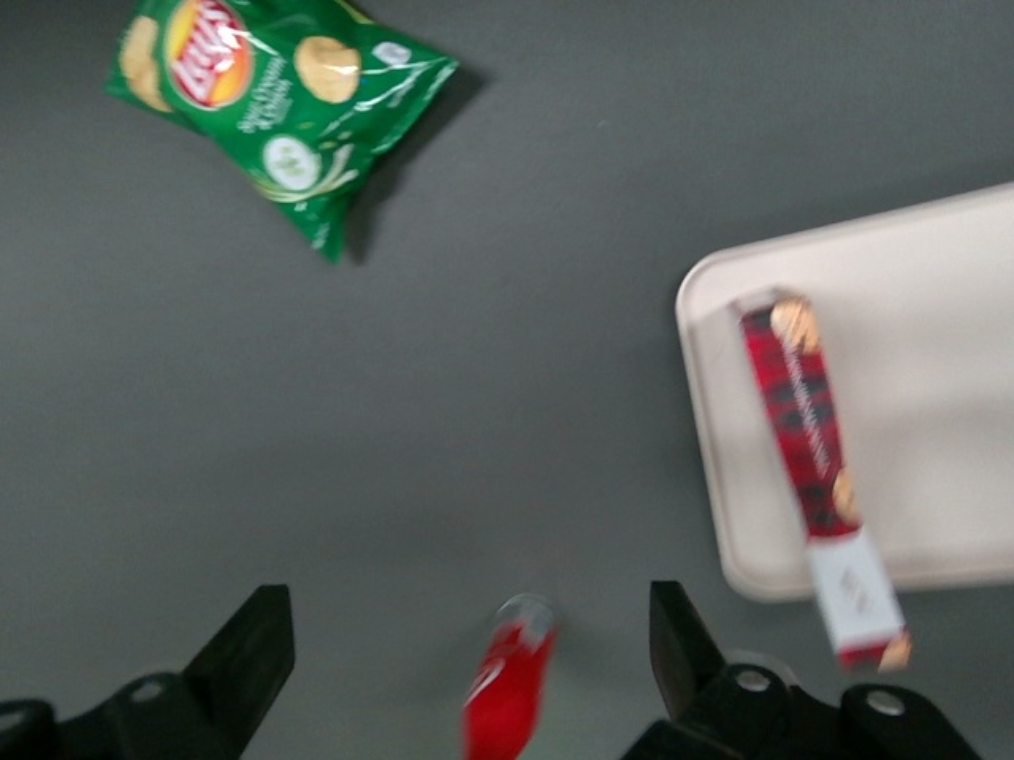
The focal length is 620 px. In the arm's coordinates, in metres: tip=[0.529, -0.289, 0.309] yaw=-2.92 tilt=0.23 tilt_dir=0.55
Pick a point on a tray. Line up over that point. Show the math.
Tray: at (937, 317)
Going straight down, the gripper lands at: (582, 362)
Gap right in the picture ≈ 0.227 m
Gap up in the picture ≈ 0.037 m
Picture right, in the arm's axes = (cos(yaw), sin(yaw)) = (cos(-2.92), sin(-2.92)) = (-0.976, -0.220)
Picture up, in the arm's axes = (-sin(yaw), cos(yaw)) = (0.220, -0.976)
Move = gap right × picture right + gap up × picture up = 0.227 × (-0.976, -0.220) + 0.037 × (0.220, -0.976) = (-0.213, -0.086) m
Target = tip + move = (0.529, -0.289) + (-0.213, -0.086) = (0.316, -0.375) m
Length of the move = √((-0.213)² + (-0.086)²) = 0.230 m
Lined up to begin with (within 0.02 m)? 0.230 ≥ 0.02, so no
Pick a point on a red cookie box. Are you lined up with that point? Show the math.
Red cookie box: at (816, 459)
Going straight down, the gripper lands at: (582, 362)
Gap right in the picture ≈ 0.146 m
Gap up in the picture ≈ -0.040 m
Picture right, in the arm's axes = (cos(yaw), sin(yaw)) = (cos(-2.92), sin(-2.92)) = (-0.976, -0.220)
Picture up, in the arm's axes = (-sin(yaw), cos(yaw)) = (0.220, -0.976)
Move = gap right × picture right + gap up × picture up = 0.146 × (-0.976, -0.220) + (-0.040) × (0.220, -0.976) = (-0.151, 0.007) m
Target = tip + move = (0.529, -0.289) + (-0.151, 0.007) = (0.378, -0.282) m
Length of the move = √((-0.151)² + 0.007²) = 0.151 m
Lined up (within 0.02 m)? 0.151 ≥ 0.02, so no
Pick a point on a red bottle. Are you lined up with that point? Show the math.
Red bottle: at (507, 697)
Going straight down, the gripper lands at: (582, 362)
Gap right in the picture ≈ -0.038 m
Gap up in the picture ≈ -0.216 m
Picture right, in the arm's axes = (cos(yaw), sin(yaw)) = (cos(-2.92), sin(-2.92)) = (-0.976, -0.220)
Picture up, in the arm's axes = (-sin(yaw), cos(yaw)) = (0.220, -0.976)
Move = gap right × picture right + gap up × picture up = -0.038 × (-0.976, -0.220) + (-0.216) × (0.220, -0.976) = (-0.010, 0.219) m
Target = tip + move = (0.529, -0.289) + (-0.010, 0.219) = (0.519, -0.070) m
Length of the move = √((-0.010)² + 0.219²) = 0.219 m
Lined up (within 0.02 m)? 0.219 ≥ 0.02, so no
